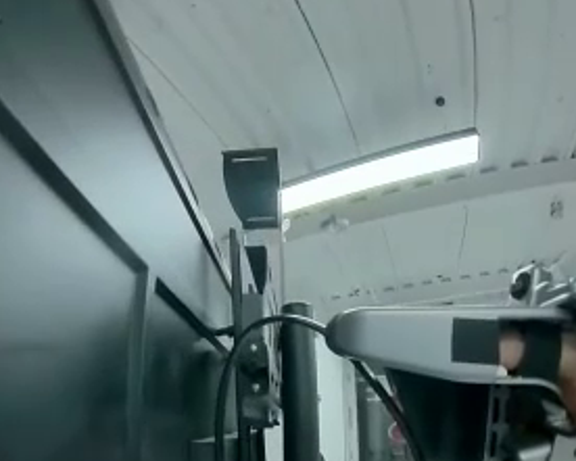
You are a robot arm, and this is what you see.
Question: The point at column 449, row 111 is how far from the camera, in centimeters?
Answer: Around 178.3 centimeters

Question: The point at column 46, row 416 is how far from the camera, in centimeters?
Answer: Around 9.1 centimeters

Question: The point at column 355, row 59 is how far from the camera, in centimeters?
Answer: Around 154.2 centimeters

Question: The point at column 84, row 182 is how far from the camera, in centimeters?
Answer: Around 15.5 centimeters

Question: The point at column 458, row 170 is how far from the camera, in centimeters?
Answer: Around 217.4 centimeters

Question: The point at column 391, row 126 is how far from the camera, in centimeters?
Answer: Around 188.9 centimeters

